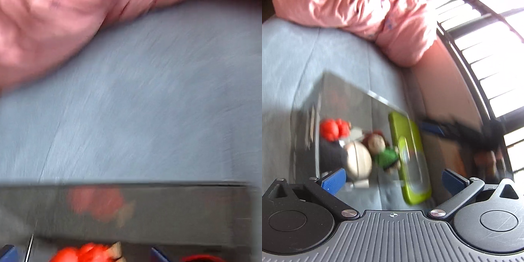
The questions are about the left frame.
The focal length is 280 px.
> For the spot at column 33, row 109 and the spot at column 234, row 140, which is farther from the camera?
The spot at column 33, row 109, I'd say.
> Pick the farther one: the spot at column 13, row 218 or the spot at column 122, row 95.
That would be the spot at column 122, row 95.
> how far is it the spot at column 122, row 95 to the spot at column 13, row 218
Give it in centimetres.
Estimated: 26.7 cm.
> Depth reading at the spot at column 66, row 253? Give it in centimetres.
30.6 cm.
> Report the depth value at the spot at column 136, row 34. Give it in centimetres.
It's 58.5 cm away.
